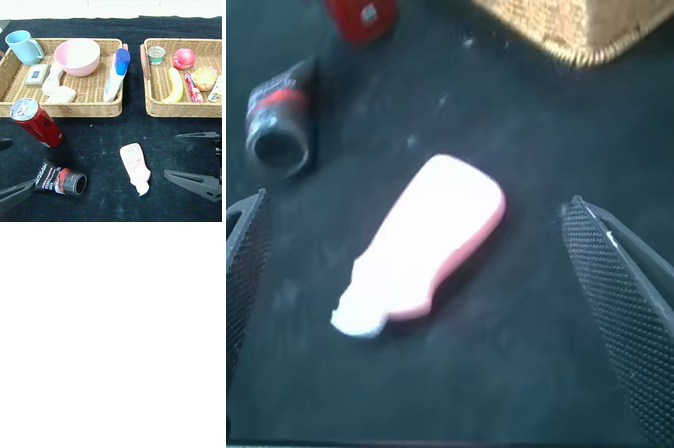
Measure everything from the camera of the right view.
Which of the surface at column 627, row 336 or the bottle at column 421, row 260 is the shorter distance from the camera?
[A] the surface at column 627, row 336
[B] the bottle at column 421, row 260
[A] the surface at column 627, row 336
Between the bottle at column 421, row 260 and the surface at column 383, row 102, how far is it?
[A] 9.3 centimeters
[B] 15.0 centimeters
[B] 15.0 centimeters
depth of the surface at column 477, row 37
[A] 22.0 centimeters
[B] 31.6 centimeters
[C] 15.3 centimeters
[B] 31.6 centimeters
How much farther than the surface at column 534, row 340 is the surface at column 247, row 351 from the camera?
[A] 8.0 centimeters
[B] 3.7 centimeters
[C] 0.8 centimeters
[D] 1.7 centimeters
[B] 3.7 centimeters
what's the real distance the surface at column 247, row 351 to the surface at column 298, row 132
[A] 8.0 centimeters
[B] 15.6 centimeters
[B] 15.6 centimeters
